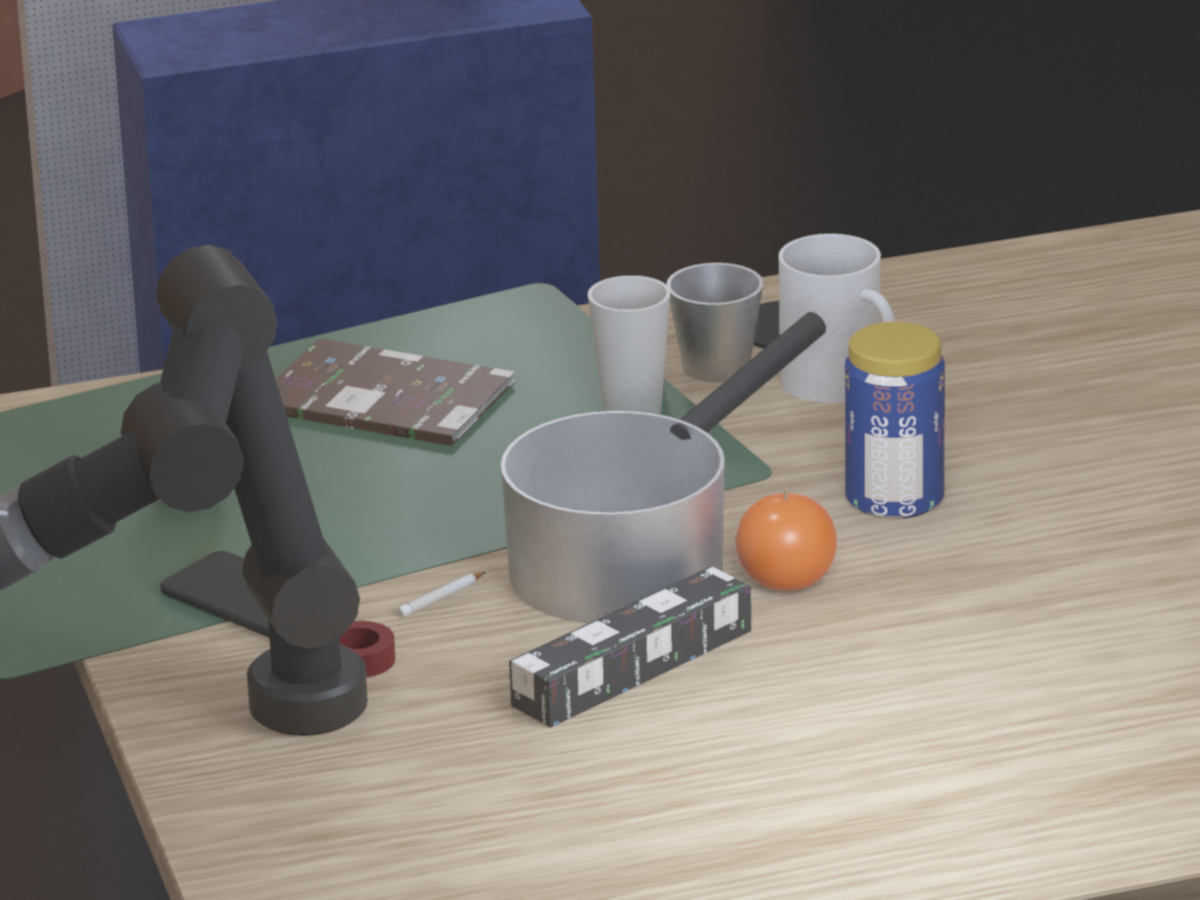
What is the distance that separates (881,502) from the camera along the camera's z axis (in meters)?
3.721

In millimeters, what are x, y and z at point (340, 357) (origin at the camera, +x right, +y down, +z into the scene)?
(-217, -77, 3990)

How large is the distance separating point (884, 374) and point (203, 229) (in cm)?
178.3

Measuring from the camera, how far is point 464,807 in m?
3.368

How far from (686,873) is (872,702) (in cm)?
26.6

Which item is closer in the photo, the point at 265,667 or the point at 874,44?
the point at 265,667

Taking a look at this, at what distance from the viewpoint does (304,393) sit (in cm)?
393.2

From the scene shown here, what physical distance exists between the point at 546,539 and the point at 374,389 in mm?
403

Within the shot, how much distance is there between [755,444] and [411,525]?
0.990 feet

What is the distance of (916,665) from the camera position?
3529 mm

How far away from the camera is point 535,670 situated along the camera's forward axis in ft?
11.344

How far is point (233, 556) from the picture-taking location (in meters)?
3.688

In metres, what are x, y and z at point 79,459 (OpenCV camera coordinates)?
(-0.358, 0.007, 3.277)

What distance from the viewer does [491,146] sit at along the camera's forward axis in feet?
17.636

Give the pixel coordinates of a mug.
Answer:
(837,297)

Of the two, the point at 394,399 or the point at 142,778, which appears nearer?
the point at 142,778

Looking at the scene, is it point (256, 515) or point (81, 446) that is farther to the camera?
point (81, 446)

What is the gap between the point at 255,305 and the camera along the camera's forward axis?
329.8cm

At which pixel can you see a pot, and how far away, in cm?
(625, 477), 372.0 cm
